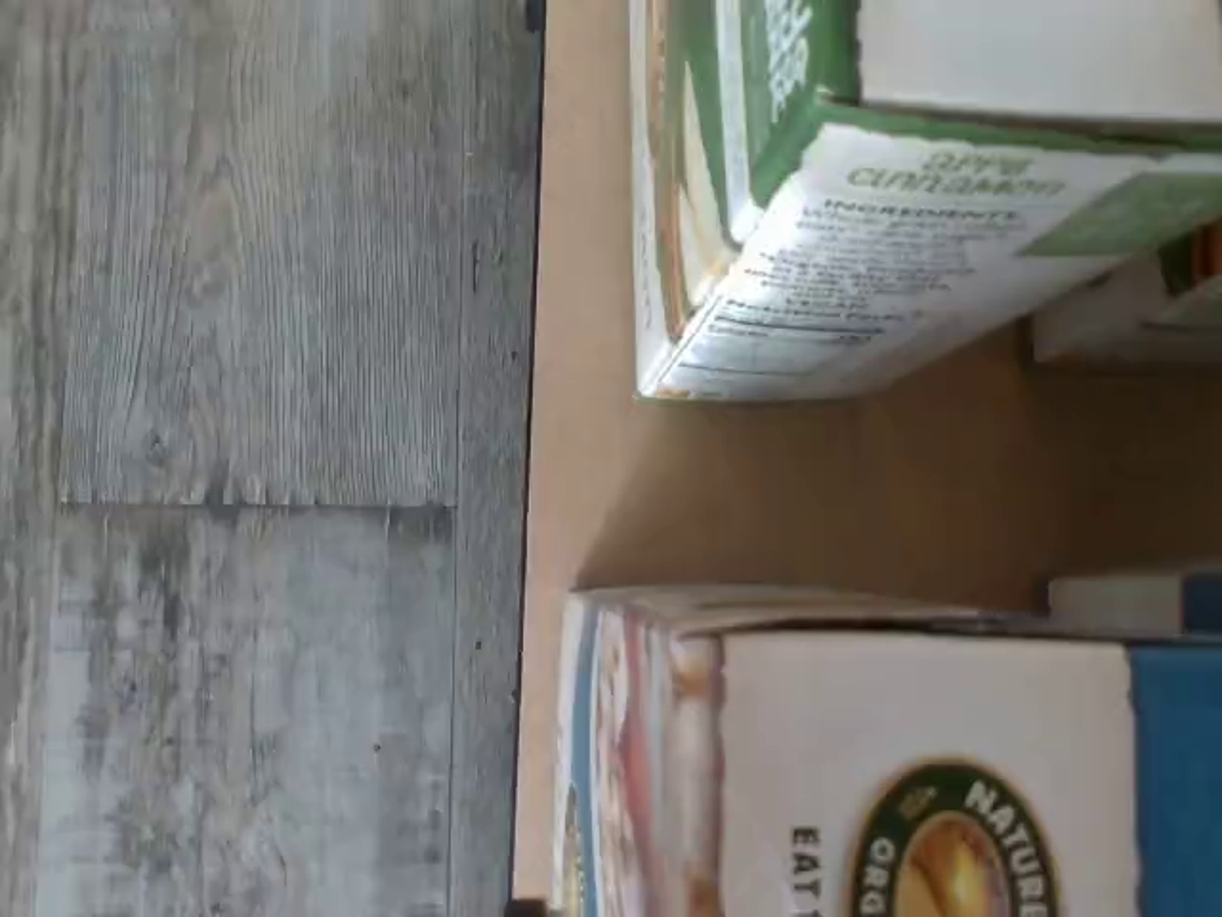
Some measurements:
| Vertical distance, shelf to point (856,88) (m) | 0.204 |
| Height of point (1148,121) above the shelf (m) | 0.201 |
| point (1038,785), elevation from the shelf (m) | 0.203 |
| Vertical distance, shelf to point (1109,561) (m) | 0.000 |
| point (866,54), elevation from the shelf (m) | 0.204 |
